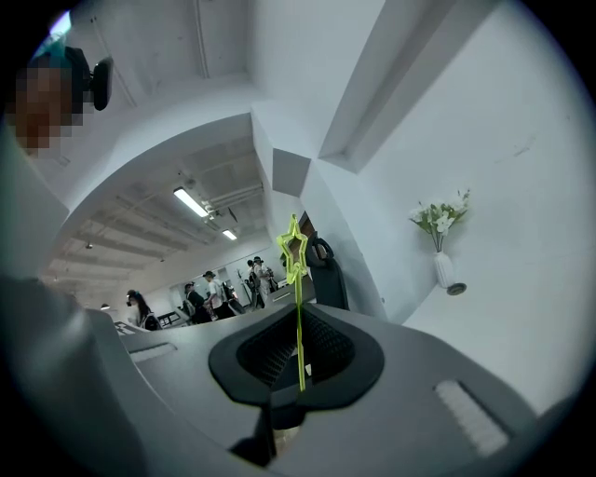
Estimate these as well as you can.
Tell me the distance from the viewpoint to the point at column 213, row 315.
~110.3 in
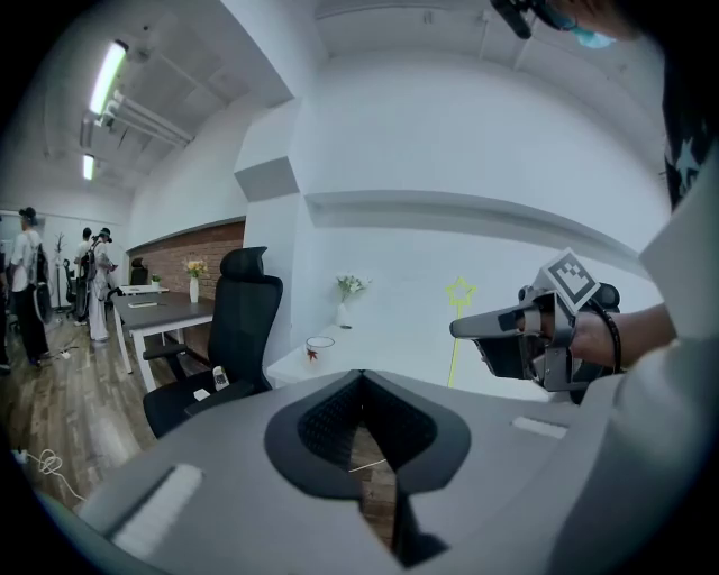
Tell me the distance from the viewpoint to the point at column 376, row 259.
~37.1 in
